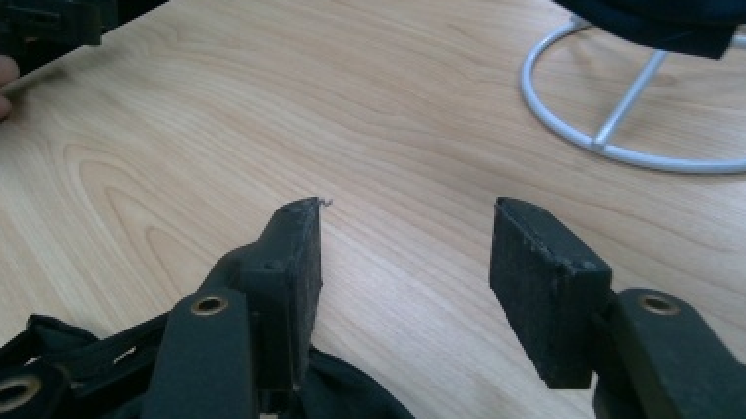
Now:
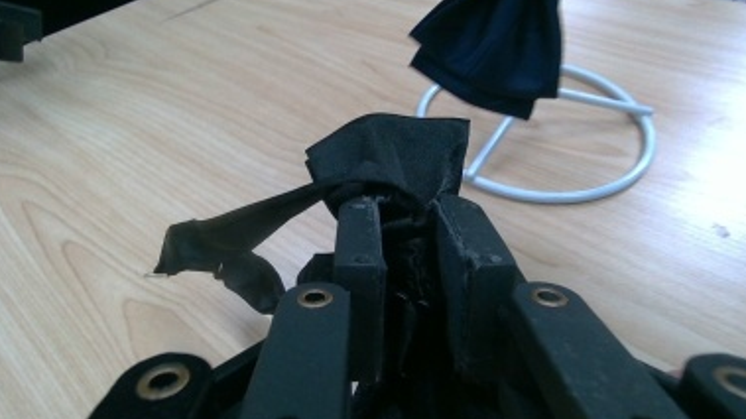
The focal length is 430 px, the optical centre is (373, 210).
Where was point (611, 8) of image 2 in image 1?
out of view
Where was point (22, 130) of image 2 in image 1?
[103, 117]
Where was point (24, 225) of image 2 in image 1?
[108, 211]
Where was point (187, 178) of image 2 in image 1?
[268, 157]
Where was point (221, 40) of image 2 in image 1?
[292, 14]
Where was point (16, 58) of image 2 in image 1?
[95, 42]
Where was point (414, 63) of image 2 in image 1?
out of view
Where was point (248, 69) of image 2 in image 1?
[324, 42]
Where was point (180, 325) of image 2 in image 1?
hidden
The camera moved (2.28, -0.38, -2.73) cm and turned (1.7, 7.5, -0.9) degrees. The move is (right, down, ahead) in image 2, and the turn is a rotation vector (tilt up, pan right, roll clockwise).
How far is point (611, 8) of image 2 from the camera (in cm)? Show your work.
Match in image 1: out of view, so can't triangulate
Estimated depth ≈ 35.5 cm
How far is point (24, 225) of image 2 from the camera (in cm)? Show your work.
Match in image 1: (108, 211)
Lens distortion: small
With the camera's turn undone = (108, 211) rotated by (-1.7, -7.5, 0.9) degrees = (23, 219)
Shift in y = 219 - 225 = -6 px, too small to triangulate
Estimated depth ≈ 22.9 cm
